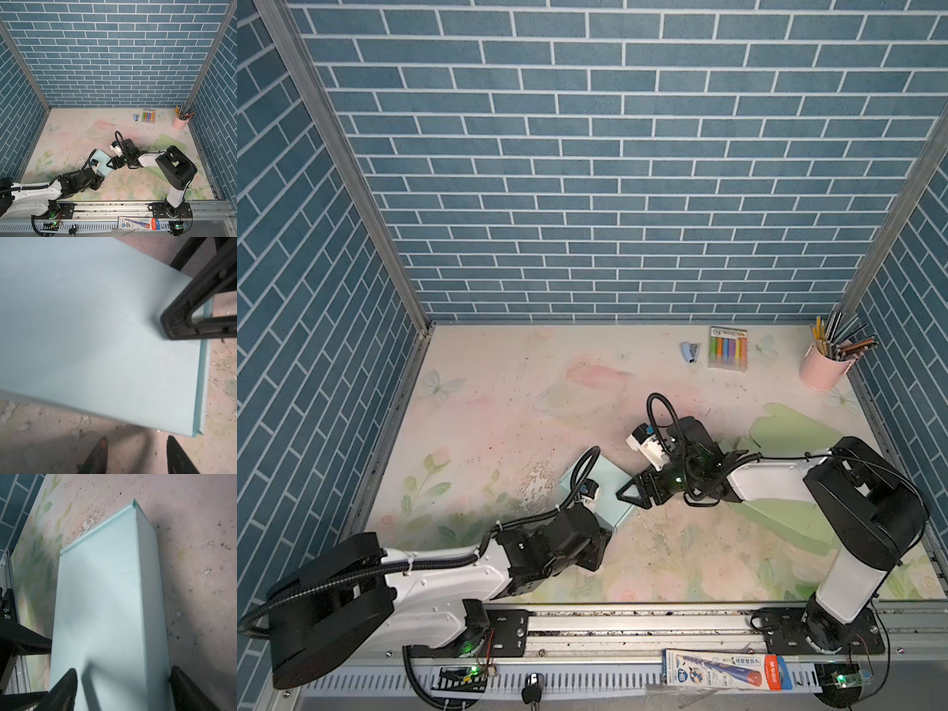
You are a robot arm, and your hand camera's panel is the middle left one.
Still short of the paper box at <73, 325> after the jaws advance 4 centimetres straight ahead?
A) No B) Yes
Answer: A)
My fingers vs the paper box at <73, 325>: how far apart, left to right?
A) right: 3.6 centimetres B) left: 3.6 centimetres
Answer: B)
